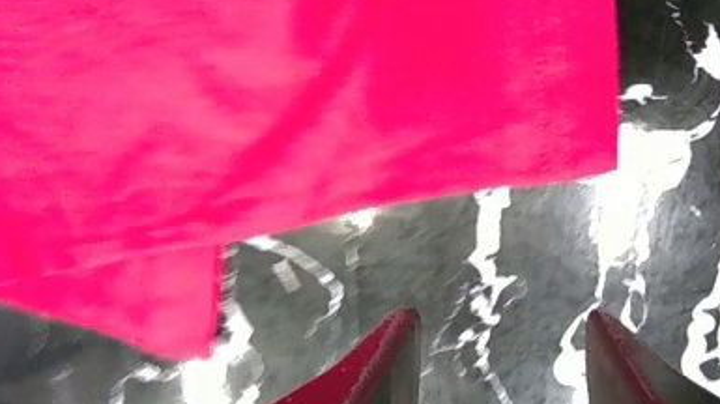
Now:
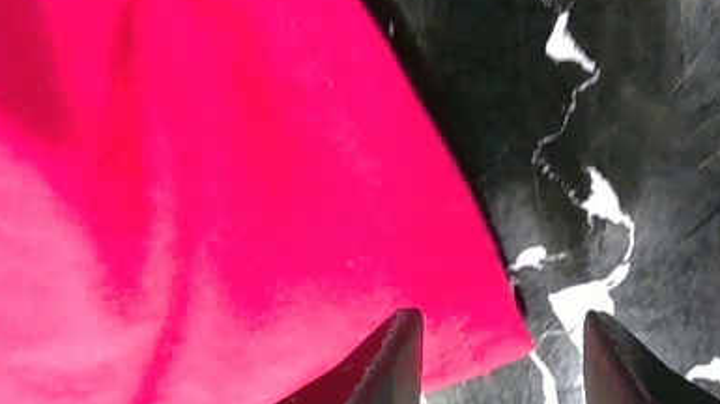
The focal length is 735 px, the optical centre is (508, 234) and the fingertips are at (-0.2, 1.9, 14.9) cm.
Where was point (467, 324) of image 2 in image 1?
[573, 129]
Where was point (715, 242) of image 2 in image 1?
out of view
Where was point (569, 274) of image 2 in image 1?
[664, 116]
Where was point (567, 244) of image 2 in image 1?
[671, 88]
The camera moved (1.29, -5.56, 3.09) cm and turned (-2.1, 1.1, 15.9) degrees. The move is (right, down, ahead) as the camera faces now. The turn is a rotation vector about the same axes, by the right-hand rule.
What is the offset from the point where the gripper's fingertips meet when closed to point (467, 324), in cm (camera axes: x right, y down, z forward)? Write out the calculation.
Match in image 1: (573, 129)
Lens distortion: small
Without the rotation = (573, 129) rotated by (2.1, -1.1, -15.9) degrees = (524, 90)
Parallax in y = 90 - 324 = -234 px
Pixels from centre = 90 - 234 = -144 px
Depth = (focal length * move down - pixels from centre * move ahead) / parallax = (735 * (-5.56) - (-144) * 3.09) / (-234) = (-4086.6 - (-444.96)) / (-234) = -3641.64 / (-234) = 15.6 cm
Right of the camera = (x - centre x) * depth / focal length = (467 - 508) * 15.6 / 735 = -0.9 cm
Down from the camera = (y - centre y) * depth / focal length = (324 - 234) * 15.6 / 735 = 1.9 cm
Offset = (right, down, depth) - fingertips = (-0.9, 1.9, 15.6) - (-0.2, 1.9, 14.9) = (-0.7, 0.0, 0.7) cm
If I closed now, would that point be between the fingertips? yes
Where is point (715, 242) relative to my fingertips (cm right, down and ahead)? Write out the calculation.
Match in image 1: out of view, so can't triangulate
Depth by eye: about 15.6 cm
Right of the camera = (x - centre x) * depth / focal length = (715 - 508) * 15.6 / 735 = 4.4 cm
Down from the camera = (y - centre y) * depth / focal length = (242 - 234) * 15.6 / 735 = 0.2 cm
Offset = (right, down, depth) - fingertips = (4.4, 0.2, 15.6) - (-0.2, 1.9, 14.9) = (4.6, -1.7, 0.7) cm
If I closed now, would that point be between the fingertips? no
